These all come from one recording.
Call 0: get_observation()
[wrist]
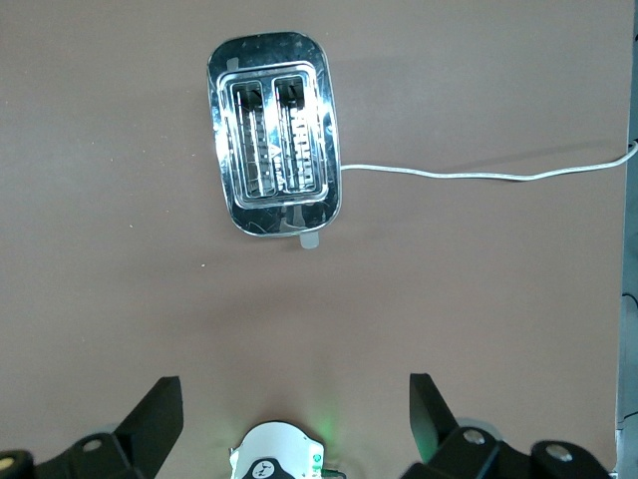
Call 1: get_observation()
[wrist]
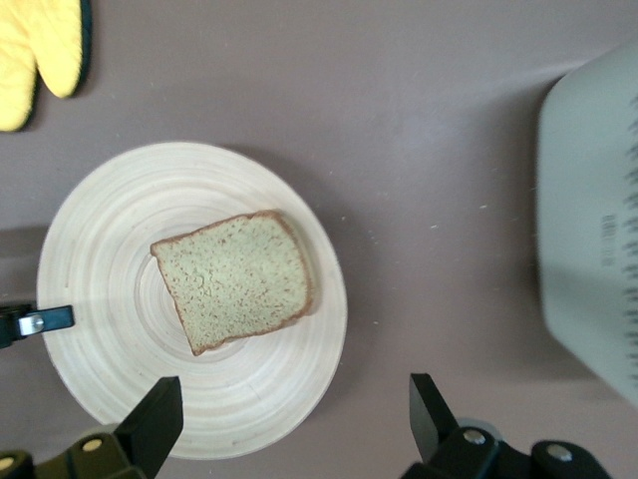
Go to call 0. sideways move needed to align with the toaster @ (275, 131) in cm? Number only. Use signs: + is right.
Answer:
-4.3
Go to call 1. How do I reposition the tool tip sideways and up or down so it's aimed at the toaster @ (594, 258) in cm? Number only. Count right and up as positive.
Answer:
[18.4, 3.9]
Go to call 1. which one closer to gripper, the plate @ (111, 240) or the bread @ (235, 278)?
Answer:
bread
